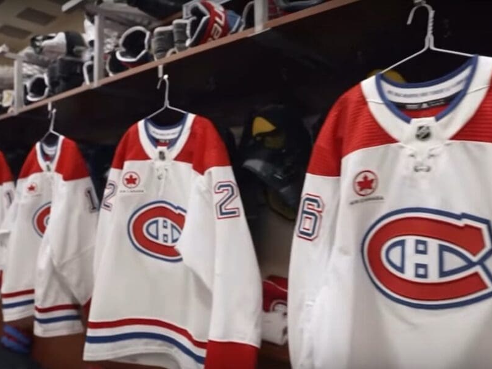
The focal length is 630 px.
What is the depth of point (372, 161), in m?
1.430
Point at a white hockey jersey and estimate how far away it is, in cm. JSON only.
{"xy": [51, 243], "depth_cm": 207.2}
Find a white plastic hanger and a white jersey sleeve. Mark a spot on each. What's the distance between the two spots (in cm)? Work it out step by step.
White plastic hanger: at (165, 98), depth ≈ 197.1 cm
White jersey sleeve: at (67, 249), depth ≈ 208.3 cm
Difference in the image plane ≈ 58.7 cm
Depth difference = 208.3 - 197.1 = 11.2 cm
Straight-line distance = √(difference in the image plane² + depth difference²) = √(58.7² + 11.2²) = 59.8 cm
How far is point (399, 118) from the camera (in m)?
1.421
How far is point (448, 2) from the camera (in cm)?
146.3
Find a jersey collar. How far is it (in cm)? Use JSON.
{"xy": [443, 119], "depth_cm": 137.9}
